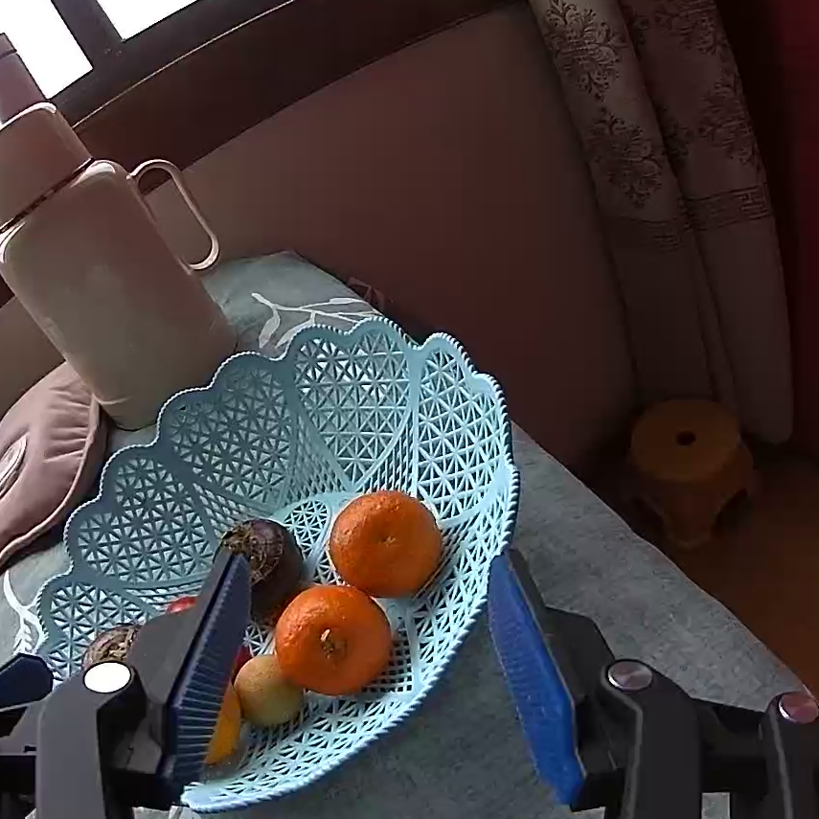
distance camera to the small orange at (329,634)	18 cm
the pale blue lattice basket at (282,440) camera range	30 cm
